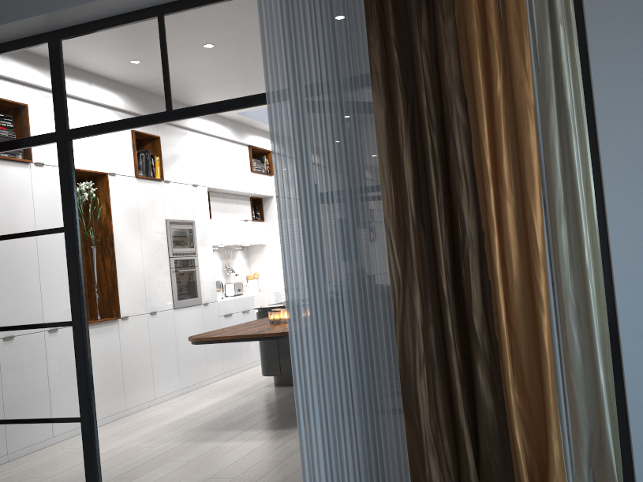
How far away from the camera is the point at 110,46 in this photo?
3.77m

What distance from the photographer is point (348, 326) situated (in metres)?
3.01

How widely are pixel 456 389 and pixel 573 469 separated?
547 millimetres

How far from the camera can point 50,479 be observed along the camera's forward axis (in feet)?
12.9

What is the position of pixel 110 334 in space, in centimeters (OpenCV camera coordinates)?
(-202, 90, 681)

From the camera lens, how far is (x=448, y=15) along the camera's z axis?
2.82 metres

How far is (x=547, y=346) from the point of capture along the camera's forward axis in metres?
2.62

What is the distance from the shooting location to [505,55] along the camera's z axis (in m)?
2.76

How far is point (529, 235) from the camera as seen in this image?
2.66 meters

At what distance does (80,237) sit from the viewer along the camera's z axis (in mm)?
3840

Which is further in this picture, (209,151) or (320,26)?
(209,151)

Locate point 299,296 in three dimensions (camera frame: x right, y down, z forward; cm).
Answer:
(-10, 24, 309)

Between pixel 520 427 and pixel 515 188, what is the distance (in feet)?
3.04

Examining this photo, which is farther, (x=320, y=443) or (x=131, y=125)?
(x=131, y=125)

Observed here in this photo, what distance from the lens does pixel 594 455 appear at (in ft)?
8.67

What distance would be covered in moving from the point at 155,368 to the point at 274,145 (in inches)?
192

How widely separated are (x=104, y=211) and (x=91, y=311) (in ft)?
3.31

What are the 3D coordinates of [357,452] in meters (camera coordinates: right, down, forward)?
(0.15, 0.91, 3.01)

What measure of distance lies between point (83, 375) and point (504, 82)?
8.70 ft

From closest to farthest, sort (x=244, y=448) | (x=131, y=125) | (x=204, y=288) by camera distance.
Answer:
(x=131, y=125)
(x=244, y=448)
(x=204, y=288)

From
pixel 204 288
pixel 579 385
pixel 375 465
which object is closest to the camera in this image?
pixel 579 385

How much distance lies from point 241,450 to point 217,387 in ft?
9.86

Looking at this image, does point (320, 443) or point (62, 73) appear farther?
point (62, 73)
